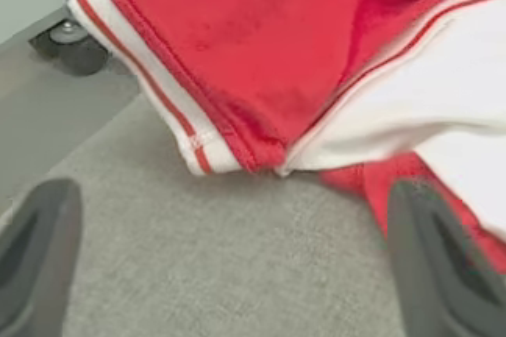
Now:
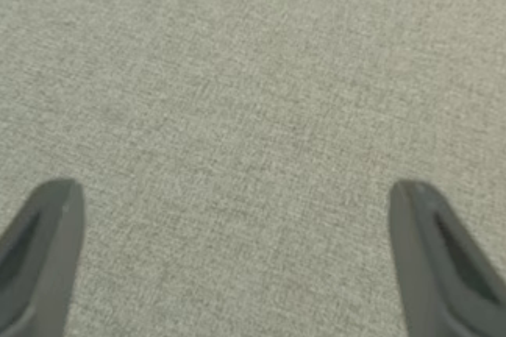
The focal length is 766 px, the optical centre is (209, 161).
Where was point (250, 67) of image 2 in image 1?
out of view
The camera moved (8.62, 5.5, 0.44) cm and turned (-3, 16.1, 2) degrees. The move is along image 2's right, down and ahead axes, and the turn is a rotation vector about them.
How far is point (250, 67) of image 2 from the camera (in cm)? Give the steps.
In image 1: out of view, so can't triangulate
Depth ~ 27.2 cm
